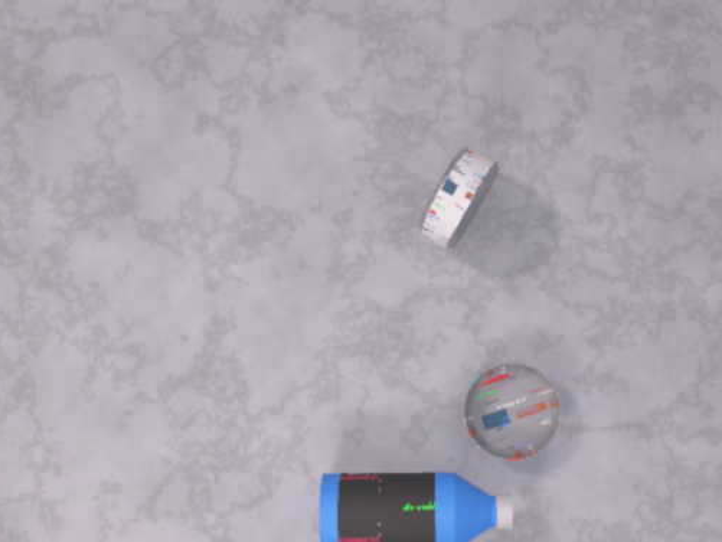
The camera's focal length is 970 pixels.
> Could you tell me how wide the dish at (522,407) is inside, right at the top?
82 millimeters
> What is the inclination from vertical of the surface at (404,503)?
72°
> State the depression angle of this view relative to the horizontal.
81°
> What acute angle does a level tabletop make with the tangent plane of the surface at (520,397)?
0°
